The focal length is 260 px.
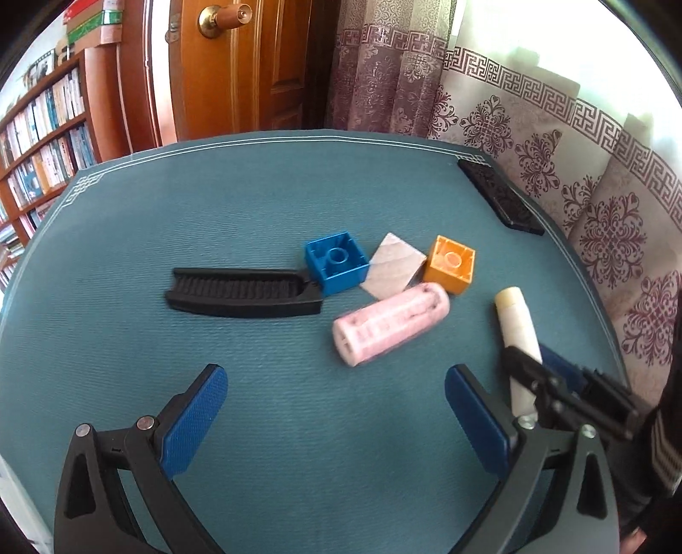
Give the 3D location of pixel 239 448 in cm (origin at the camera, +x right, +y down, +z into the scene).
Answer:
(-5.0, 8.0, 11.0)

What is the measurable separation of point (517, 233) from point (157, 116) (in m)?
1.254

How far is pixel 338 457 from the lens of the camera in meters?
0.114

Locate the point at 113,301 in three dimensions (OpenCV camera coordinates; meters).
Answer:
(-0.170, 0.008, 0.145)

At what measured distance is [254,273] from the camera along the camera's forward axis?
0.506 ft

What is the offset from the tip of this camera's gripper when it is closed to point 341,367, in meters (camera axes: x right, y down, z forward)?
(0.003, 0.009, 0.013)

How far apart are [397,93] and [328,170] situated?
29.3 cm

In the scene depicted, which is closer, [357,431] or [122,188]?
[357,431]

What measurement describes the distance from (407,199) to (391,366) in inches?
7.16

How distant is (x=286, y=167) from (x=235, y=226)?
0.371 feet

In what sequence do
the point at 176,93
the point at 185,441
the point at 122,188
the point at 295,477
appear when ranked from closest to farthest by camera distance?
the point at 185,441 < the point at 295,477 < the point at 122,188 < the point at 176,93

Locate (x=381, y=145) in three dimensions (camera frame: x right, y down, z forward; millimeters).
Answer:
(66, -216, 341)

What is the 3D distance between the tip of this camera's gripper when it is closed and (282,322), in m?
0.044

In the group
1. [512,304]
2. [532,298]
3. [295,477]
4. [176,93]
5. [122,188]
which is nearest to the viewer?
[295,477]

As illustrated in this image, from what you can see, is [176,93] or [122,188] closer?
[122,188]

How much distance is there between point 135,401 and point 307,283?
131 mm

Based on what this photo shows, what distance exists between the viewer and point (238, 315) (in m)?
0.150

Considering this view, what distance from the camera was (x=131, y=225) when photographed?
19.3 cm

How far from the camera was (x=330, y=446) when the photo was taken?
0.384ft

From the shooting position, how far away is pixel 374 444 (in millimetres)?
120

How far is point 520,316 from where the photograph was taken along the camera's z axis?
0.151 metres

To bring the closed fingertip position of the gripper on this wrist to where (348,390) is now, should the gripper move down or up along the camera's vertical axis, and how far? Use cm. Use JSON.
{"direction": "down", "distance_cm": 1.9}

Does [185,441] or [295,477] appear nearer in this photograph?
[185,441]

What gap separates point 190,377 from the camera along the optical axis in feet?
0.418

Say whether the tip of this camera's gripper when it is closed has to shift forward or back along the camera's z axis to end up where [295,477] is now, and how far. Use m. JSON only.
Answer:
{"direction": "back", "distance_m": 0.026}

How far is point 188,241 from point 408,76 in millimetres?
459

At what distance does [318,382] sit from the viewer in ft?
0.450
